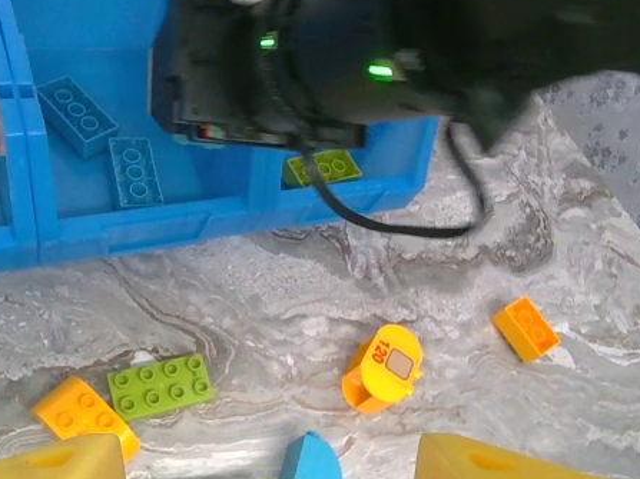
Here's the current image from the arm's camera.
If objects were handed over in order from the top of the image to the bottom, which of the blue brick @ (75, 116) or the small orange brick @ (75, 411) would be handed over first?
the blue brick

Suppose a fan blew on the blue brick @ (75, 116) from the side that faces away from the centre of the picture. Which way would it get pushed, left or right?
right

